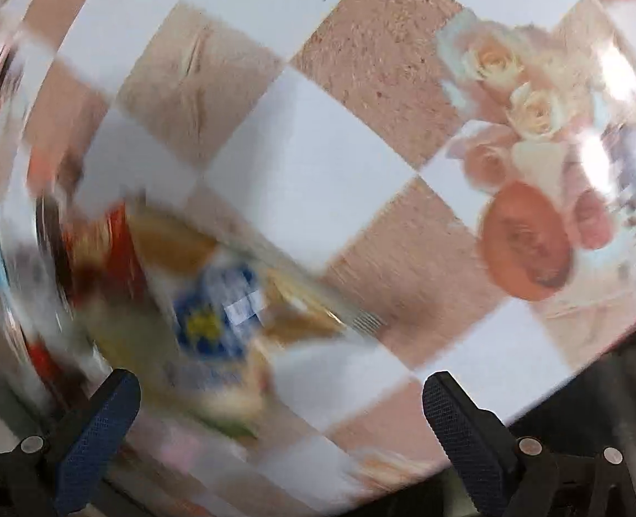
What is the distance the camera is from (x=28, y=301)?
0.167m

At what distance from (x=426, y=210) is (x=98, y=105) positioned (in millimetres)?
146

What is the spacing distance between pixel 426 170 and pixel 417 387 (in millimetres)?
92

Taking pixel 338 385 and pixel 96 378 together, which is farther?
pixel 96 378

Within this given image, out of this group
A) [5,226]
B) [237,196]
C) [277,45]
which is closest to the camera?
[277,45]

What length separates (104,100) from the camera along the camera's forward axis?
11.7cm

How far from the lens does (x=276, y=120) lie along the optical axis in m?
0.113

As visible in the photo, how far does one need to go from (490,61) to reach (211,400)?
0.198m

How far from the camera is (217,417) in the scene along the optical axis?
0.540 feet

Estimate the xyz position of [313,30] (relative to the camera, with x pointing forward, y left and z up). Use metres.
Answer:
(0.100, -0.001, 0.080)

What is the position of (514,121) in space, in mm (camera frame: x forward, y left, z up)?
(100, -72, 49)

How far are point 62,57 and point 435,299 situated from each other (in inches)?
8.17

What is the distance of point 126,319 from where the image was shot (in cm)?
15.3

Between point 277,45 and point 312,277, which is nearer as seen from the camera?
point 277,45

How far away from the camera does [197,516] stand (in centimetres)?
21.5

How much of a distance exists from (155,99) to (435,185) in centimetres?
11.3

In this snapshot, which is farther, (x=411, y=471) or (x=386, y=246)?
(x=411, y=471)

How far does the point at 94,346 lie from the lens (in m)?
0.165

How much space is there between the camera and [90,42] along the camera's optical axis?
0.354ft

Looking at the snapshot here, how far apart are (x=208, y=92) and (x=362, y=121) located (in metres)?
0.058

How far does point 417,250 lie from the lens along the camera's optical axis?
0.121 m

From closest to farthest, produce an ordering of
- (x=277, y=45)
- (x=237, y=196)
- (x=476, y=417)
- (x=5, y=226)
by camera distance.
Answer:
(x=476, y=417), (x=277, y=45), (x=237, y=196), (x=5, y=226)

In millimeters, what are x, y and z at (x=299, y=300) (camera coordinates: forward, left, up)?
(133, 7, -16)
